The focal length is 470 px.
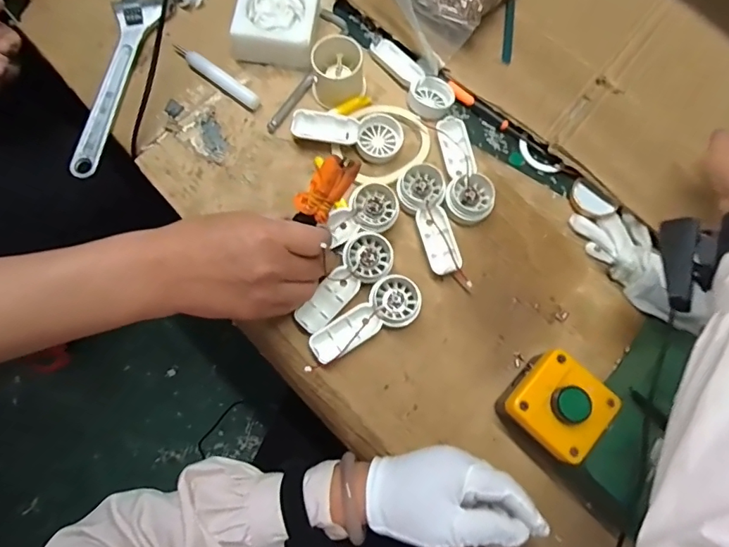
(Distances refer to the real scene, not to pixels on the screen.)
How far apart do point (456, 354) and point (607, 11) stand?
17.73 inches

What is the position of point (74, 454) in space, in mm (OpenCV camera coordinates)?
(-633, 394, 1027)

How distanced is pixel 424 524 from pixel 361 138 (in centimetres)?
35.9

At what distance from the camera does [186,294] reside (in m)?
0.365

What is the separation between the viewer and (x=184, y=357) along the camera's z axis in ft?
3.624

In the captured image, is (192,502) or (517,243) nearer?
(192,502)

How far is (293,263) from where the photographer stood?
376mm

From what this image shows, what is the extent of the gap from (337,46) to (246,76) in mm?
105

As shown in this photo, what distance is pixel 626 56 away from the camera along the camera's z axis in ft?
1.774

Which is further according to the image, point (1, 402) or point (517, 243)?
point (1, 402)

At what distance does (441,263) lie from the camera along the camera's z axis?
0.450 m

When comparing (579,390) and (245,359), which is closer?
(579,390)

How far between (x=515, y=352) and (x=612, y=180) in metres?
0.209

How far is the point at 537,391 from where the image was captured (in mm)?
384

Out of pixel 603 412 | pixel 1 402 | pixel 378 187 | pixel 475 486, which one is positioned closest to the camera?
pixel 475 486

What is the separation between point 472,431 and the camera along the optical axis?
0.427 meters

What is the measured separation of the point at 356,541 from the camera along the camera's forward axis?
0.380 meters

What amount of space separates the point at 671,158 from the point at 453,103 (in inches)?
9.30

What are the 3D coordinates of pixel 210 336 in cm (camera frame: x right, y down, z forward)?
(-36.3, 14.8, 110.8)

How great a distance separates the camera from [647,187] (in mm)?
486

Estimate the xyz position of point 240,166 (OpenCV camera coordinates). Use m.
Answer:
(-0.127, -0.110, 0.484)

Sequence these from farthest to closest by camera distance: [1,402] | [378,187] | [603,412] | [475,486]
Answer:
[1,402] > [378,187] > [603,412] > [475,486]

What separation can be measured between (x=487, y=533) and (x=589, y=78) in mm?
475
